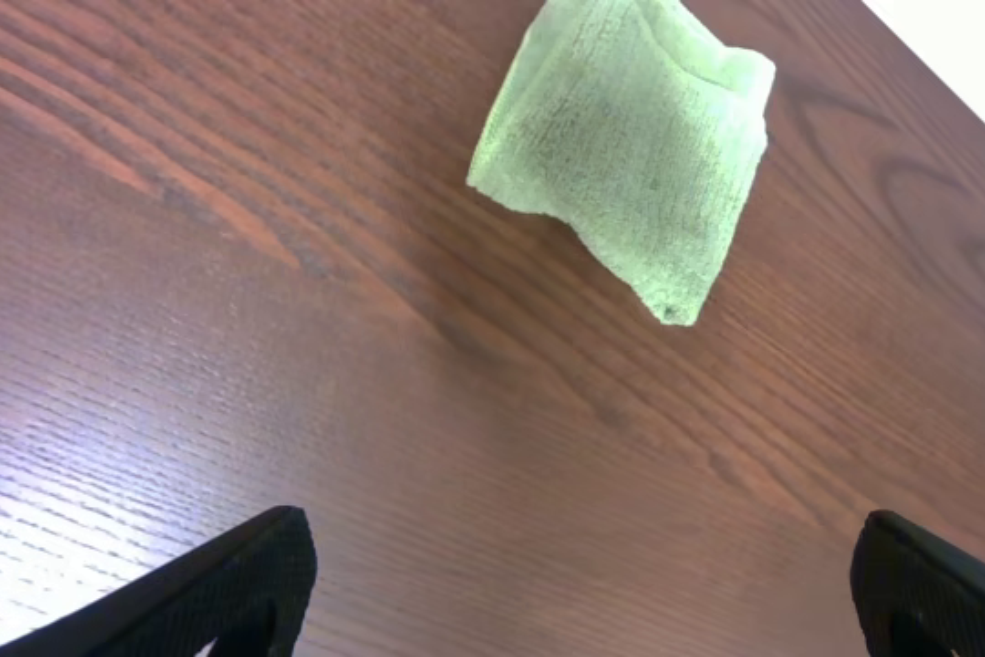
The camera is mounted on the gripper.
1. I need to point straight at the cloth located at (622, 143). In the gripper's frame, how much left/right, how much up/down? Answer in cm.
2.2 cm right / 2.6 cm up
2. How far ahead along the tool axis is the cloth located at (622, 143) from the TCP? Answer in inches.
9.2 in
